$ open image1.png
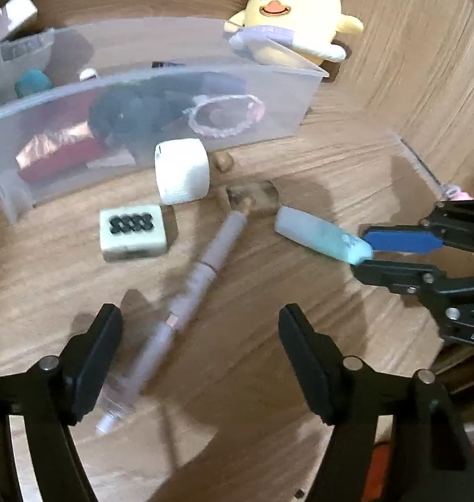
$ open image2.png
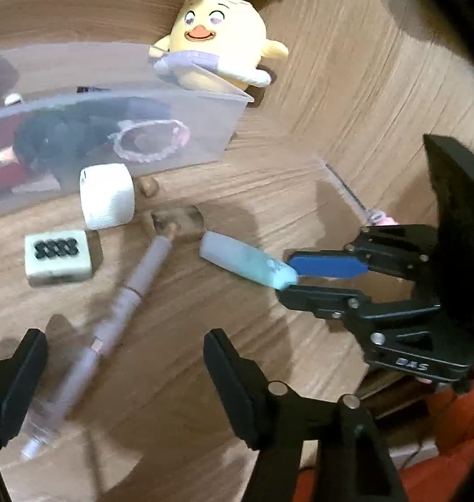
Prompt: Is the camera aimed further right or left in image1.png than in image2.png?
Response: left

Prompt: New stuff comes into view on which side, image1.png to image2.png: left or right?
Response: right

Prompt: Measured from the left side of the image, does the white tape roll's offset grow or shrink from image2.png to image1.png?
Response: grow

